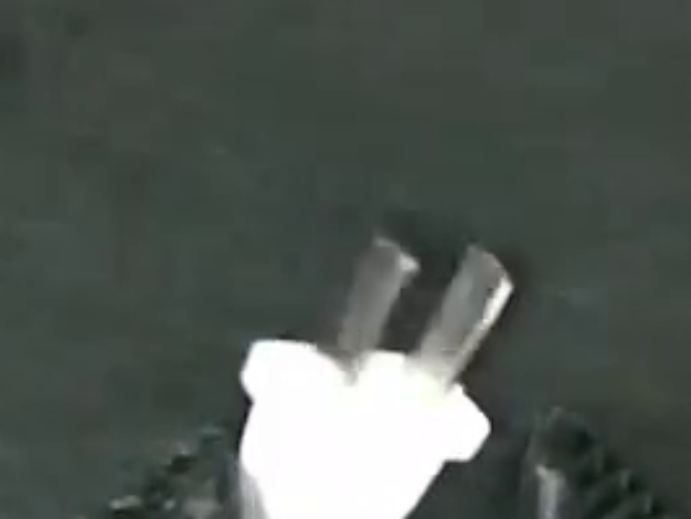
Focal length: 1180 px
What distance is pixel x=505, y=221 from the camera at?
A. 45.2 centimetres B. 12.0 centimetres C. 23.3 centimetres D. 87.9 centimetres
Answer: B. 12.0 centimetres
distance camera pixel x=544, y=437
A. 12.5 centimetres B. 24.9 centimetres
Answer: A. 12.5 centimetres
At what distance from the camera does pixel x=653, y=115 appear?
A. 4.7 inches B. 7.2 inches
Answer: A. 4.7 inches
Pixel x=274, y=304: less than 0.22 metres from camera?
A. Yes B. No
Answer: A. Yes
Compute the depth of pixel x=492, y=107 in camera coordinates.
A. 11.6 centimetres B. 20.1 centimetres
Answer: A. 11.6 centimetres
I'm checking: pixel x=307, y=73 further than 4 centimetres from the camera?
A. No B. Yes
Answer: B. Yes
